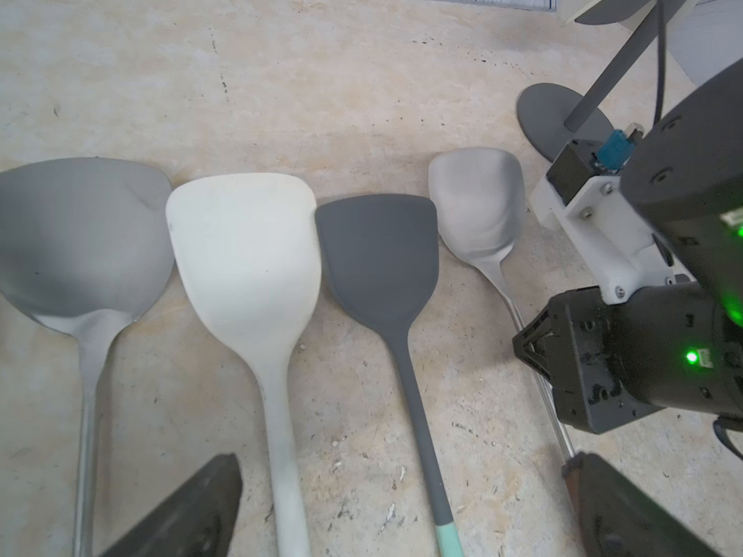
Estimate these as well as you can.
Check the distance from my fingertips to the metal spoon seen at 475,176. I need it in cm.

24.9 centimetres

